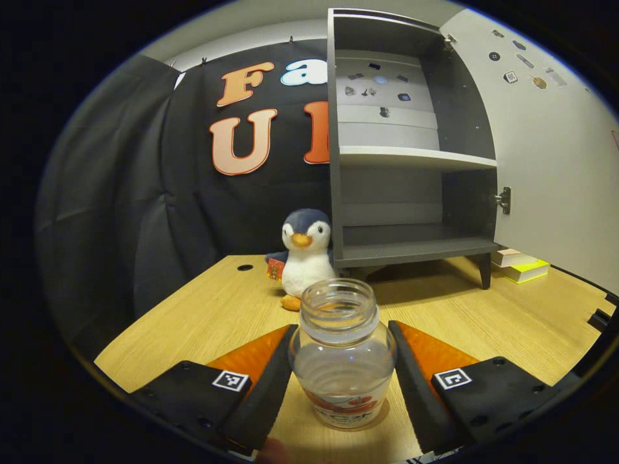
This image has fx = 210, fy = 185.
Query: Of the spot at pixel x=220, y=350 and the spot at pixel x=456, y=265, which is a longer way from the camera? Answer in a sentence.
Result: Ranking the spot at pixel x=220, y=350 and the spot at pixel x=456, y=265 by depth, the farther comes out as the spot at pixel x=456, y=265.
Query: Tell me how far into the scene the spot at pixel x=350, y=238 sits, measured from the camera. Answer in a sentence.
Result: Seen from the camera, the spot at pixel x=350, y=238 lies at a depth of 19.3 in.
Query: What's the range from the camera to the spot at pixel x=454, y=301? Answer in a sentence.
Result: Seen from the camera, the spot at pixel x=454, y=301 lies at a depth of 13.8 in.
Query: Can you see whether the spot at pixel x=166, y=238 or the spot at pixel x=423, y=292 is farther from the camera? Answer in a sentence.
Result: Comparing how far the spot at pixel x=166, y=238 and the spot at pixel x=423, y=292 are from the camera, the farther is the spot at pixel x=166, y=238.
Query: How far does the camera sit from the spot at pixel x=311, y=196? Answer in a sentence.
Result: Seen from the camera, the spot at pixel x=311, y=196 lies at a depth of 32.9 in.
